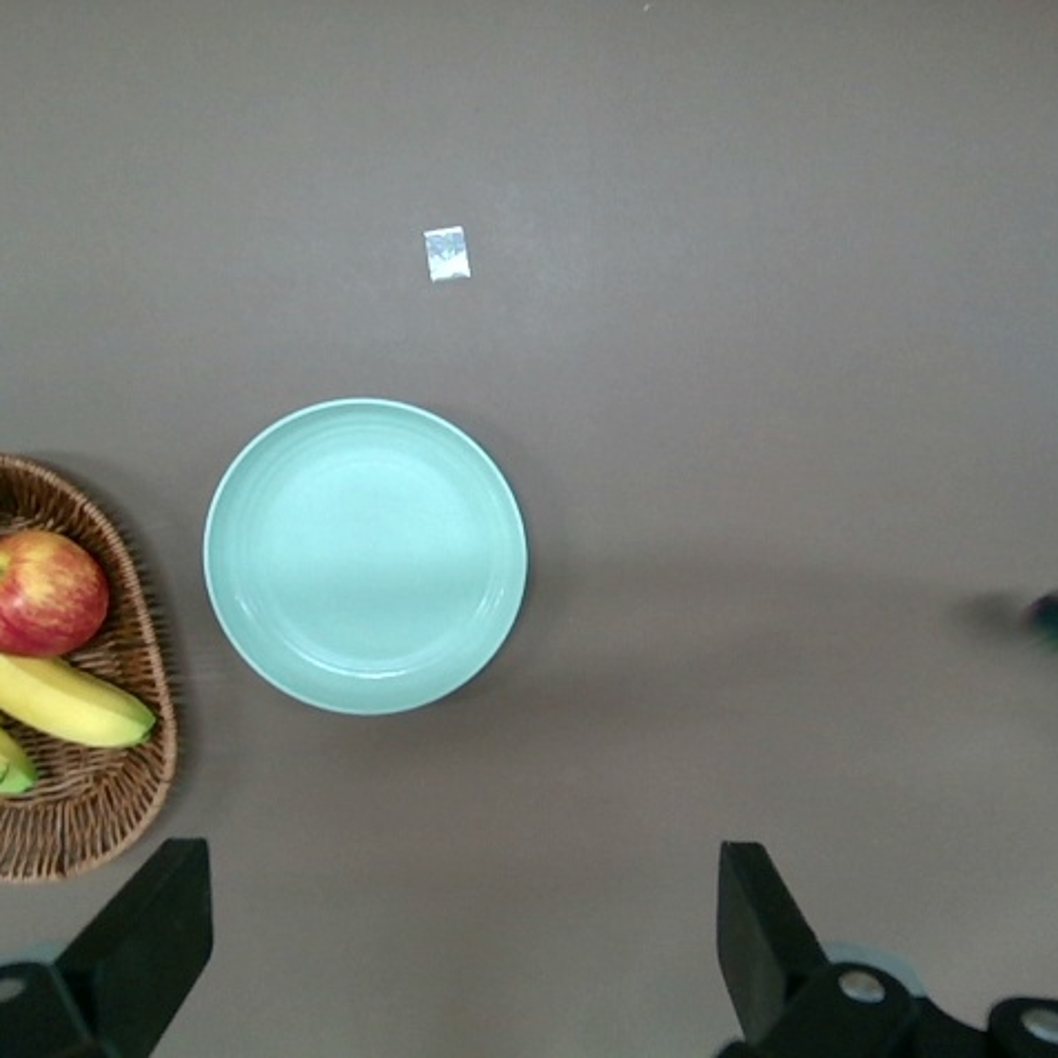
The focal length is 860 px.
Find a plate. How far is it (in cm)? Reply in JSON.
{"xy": [364, 557], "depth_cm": 54.2}
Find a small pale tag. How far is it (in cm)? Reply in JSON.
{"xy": [444, 256], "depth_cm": 51.8}
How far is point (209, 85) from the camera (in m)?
0.50
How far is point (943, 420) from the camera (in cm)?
54.3
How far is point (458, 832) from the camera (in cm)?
58.0
